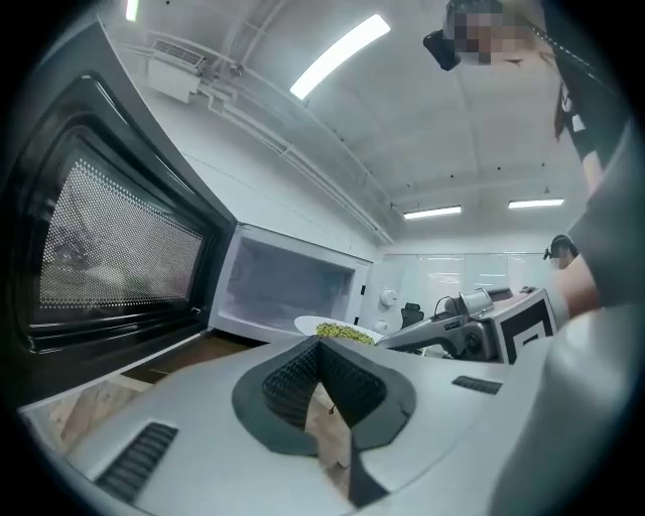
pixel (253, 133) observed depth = 173.6 centimeters
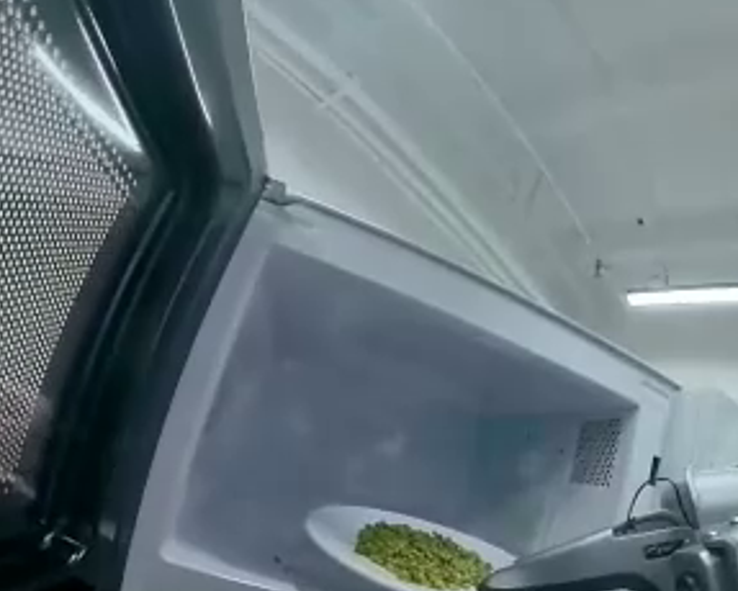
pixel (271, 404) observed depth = 42.7 centimeters
